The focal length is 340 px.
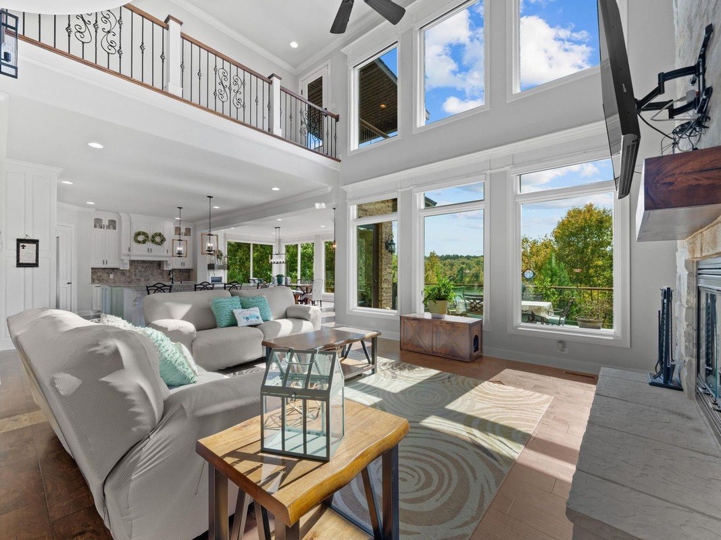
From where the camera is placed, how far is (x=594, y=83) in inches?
148

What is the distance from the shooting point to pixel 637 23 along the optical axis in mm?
3526

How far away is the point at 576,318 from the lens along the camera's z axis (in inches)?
158

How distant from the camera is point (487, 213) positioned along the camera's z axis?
4602 mm

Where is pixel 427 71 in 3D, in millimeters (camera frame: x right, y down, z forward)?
(1098, -3235, 5449)

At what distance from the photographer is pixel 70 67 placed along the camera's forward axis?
3.52 m

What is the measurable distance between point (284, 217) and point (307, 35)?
3.81 meters

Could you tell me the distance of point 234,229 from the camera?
11.8m

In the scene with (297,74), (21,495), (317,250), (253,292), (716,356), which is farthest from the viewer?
(317,250)

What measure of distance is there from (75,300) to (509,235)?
9229mm

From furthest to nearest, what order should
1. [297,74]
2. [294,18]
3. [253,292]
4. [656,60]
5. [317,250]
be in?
[317,250]
[297,74]
[294,18]
[253,292]
[656,60]

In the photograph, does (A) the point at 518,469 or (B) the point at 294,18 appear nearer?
(A) the point at 518,469

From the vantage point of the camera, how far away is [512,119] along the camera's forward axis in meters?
4.39

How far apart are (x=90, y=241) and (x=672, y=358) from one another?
11200mm

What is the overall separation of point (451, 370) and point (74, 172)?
6.51 m

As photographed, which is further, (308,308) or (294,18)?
(294,18)

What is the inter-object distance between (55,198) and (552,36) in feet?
24.6

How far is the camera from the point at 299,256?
44.1ft

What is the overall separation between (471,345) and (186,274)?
32.3ft

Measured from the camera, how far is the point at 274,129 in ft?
17.7

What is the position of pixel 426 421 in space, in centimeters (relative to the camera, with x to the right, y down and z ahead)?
(51, 117, 258)

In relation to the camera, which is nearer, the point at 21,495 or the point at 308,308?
the point at 21,495

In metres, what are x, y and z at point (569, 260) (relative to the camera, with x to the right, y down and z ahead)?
(2.58, -0.11, 4.05)
